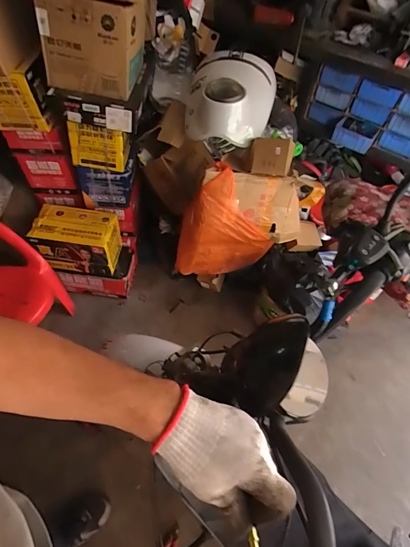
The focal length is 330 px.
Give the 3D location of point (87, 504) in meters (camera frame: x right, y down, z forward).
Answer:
(-0.406, 0.795, 1.139)

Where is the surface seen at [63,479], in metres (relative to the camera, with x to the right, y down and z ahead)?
(-0.490, 0.714, 1.145)

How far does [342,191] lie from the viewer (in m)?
0.551

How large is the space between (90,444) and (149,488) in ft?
0.872

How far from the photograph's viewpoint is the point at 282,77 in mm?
1939

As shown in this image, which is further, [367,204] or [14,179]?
[14,179]

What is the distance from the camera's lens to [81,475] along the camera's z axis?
115.7 centimetres

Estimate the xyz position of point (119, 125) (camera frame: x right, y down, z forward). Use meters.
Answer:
(-0.286, -0.496, 1.107)

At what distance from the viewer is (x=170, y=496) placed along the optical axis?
116.6 cm

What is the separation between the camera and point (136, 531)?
1124mm

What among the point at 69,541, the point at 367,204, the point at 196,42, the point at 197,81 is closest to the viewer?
the point at 367,204

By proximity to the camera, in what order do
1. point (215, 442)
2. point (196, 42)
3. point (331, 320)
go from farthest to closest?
point (196, 42)
point (331, 320)
point (215, 442)

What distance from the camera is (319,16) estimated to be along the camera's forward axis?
5.617ft

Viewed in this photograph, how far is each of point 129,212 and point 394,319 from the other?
1.430 metres

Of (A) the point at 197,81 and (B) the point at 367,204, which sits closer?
(B) the point at 367,204

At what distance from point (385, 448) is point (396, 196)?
4.618 ft

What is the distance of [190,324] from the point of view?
1.697m

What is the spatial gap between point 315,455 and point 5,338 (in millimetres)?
1347

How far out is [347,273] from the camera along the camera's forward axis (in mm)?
442

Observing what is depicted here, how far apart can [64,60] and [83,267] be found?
0.796m

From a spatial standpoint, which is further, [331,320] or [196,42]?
[196,42]

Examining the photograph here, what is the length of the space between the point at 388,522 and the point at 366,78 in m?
2.026

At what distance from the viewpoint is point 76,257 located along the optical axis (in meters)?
1.430
